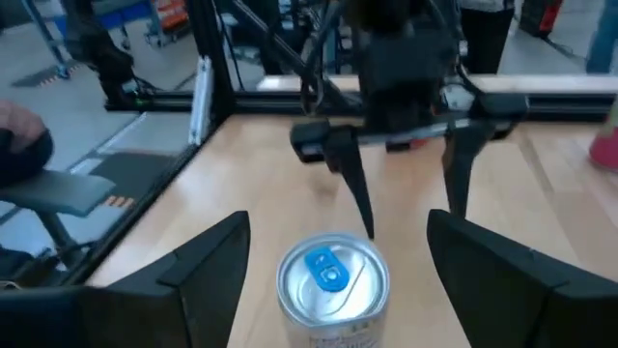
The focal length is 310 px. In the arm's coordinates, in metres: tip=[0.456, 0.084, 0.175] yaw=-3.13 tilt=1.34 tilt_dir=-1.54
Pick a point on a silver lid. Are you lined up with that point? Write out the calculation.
Silver lid: pixel (319, 307)
Going straight down, the gripper lands at: (341, 301)
Gap right in the image: about -0.010 m
Gap up in the image: about -0.003 m
Image right, in the arm's axes = (cos(yaw), sin(yaw)) = (cos(-3.13), sin(-3.13)) = (-1.000, -0.012)
Image up, in the arm's axes = (-sin(yaw), cos(yaw)) = (0.012, -1.000)
Move = gap right * image right + gap up * image up = -0.010 * (-1.000, -0.012) + (-0.003) * (0.012, -1.000) = (0.010, 0.003) m
New position = tip + move = (0.456, 0.084) + (0.010, 0.003) = (0.466, 0.087) m
Distance to move = sqrt(0.010^2 + 0.003^2) = 0.010 m
Lined up (within 0.02 m)? 0.010 < 0.02, so yes
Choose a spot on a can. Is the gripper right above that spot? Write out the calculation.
Can: pixel (333, 280)
Going straight down, the gripper lands at: (341, 301)
Gap right in the image: about -0.003 m
Gap up in the image: about 0.008 m
Image right, in the arm's axes = (cos(yaw), sin(yaw)) = (cos(-3.13), sin(-3.13)) = (-1.000, -0.012)
Image up, in the arm's axes = (-sin(yaw), cos(yaw)) = (0.012, -1.000)
Move = gap right * image right + gap up * image up = -0.003 * (-1.000, -0.012) + 0.008 * (0.012, -1.000) = (0.003, -0.008) m
New position = tip + move = (0.456, 0.084) + (0.003, -0.008) = (0.459, 0.076) m
Distance to move = sqrt(0.003^2 + (-0.008)^2) = 0.009 m
Lined up (within 0.02 m)? 0.009 < 0.02, so yes
